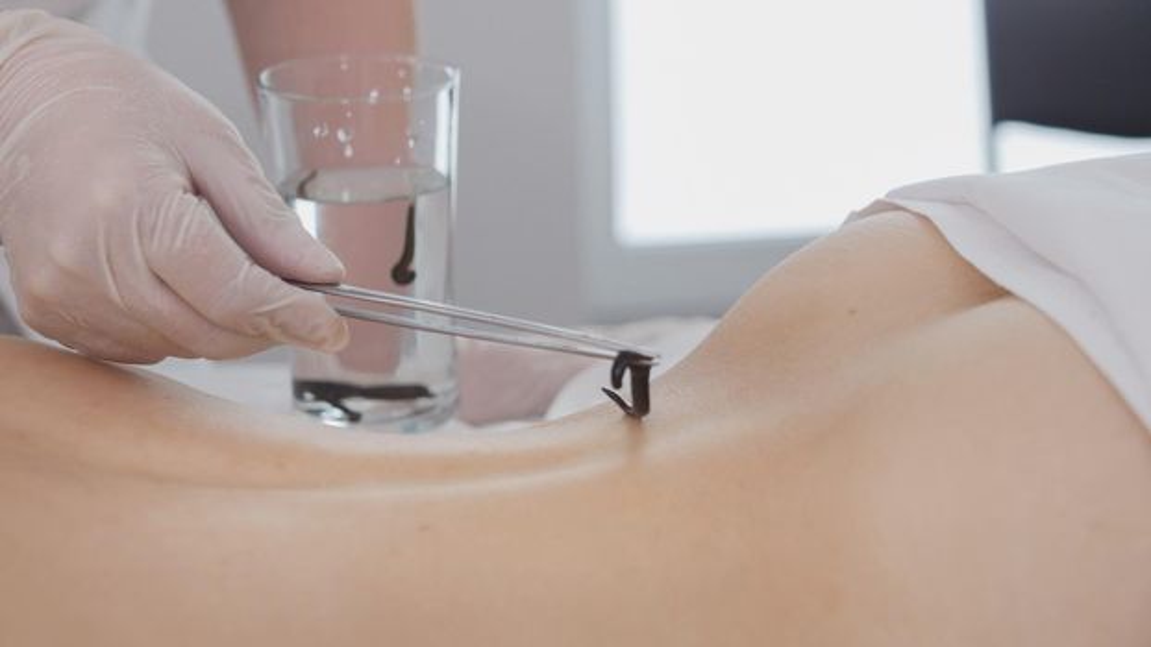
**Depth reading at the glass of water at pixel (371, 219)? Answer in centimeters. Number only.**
89.4

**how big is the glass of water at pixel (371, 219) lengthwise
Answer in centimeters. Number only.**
13.6

